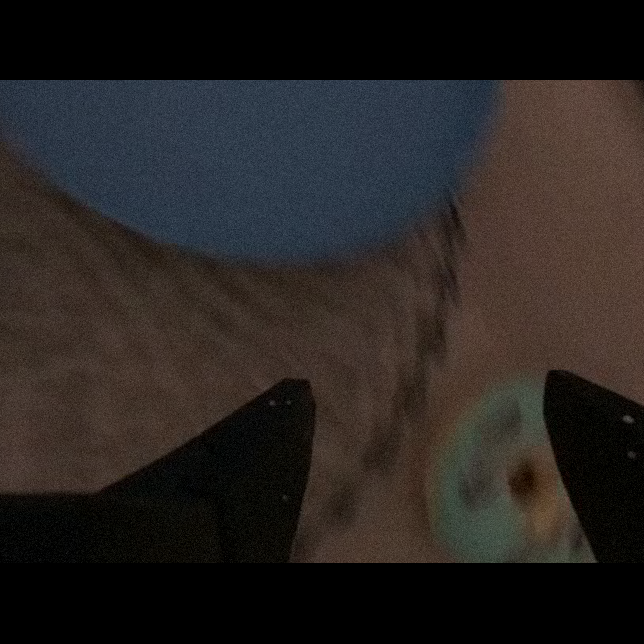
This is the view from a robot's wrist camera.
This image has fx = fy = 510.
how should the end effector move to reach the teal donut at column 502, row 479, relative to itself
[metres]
right: 0.034 m, down: 0.074 m, forward: 0.061 m

